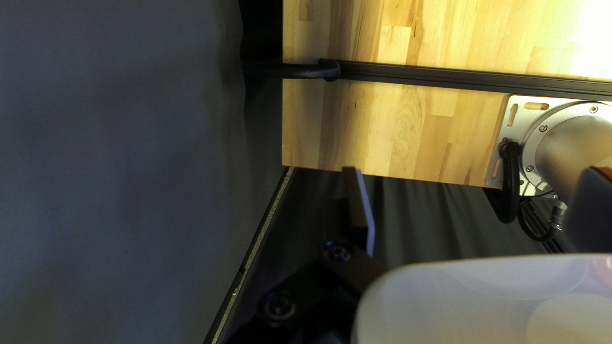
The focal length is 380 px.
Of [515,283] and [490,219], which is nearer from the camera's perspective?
[515,283]

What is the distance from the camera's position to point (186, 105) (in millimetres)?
460

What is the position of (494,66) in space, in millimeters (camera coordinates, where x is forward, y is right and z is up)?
(449, 225, 126)

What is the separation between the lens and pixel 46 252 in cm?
28.9

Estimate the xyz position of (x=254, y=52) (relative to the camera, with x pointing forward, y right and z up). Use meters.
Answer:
(0.587, -0.079, 0.185)

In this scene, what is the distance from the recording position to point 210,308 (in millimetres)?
590

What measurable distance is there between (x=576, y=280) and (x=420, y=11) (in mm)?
426

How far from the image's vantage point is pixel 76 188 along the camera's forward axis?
0.311 metres

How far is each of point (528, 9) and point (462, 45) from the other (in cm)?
7.4

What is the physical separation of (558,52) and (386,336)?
489mm

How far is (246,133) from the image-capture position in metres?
0.650

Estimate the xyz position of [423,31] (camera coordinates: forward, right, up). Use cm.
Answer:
(44.5, 13.8, 16.5)

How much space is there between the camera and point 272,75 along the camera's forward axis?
0.436 meters

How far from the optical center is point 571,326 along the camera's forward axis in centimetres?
6.3

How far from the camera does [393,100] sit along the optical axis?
1.588ft

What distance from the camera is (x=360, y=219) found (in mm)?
110

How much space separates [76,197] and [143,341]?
0.654ft

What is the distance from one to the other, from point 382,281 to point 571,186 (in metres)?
0.399

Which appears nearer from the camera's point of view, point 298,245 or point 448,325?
point 448,325

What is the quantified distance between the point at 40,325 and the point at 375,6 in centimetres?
44.9

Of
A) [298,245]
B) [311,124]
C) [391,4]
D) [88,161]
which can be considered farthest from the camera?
[298,245]

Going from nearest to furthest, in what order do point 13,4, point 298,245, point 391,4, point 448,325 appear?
point 448,325, point 13,4, point 391,4, point 298,245
